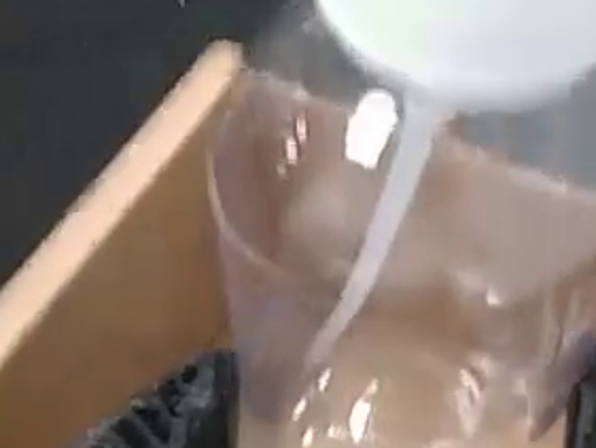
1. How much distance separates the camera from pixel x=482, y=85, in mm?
Along the camera's viewing axis, pixel x=482, y=85 is 70 mm out.
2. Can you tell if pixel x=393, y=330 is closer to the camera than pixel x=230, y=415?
yep
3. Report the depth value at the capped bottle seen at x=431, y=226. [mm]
In this image, the depth of the capped bottle seen at x=431, y=226 is roughly 81 mm.
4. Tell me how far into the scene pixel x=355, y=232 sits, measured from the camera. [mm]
In camera coordinates, pixel x=355, y=232 has a depth of 83 mm.
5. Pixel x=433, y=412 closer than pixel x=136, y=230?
yep
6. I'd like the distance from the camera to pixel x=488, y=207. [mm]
The z-distance from the camera to pixel x=488, y=207 is 80 mm.
